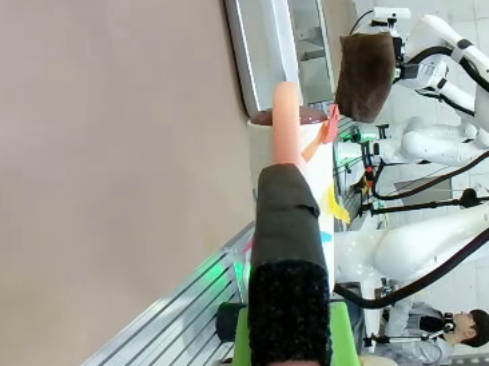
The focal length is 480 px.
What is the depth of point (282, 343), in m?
0.110
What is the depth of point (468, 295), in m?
4.219
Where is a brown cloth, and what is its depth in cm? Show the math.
Pixel: (366, 75)
Edges: (362, 120), (370, 34)
Span in pixels = √((370 − 362)² + (120 − 34)²) = 86 px
Real span ≈ 15.4 cm
Depth = focal length × real span ÷ span in pixels = 480 × 15.4 ÷ 86 = 86.0 cm
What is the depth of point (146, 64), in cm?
49.8
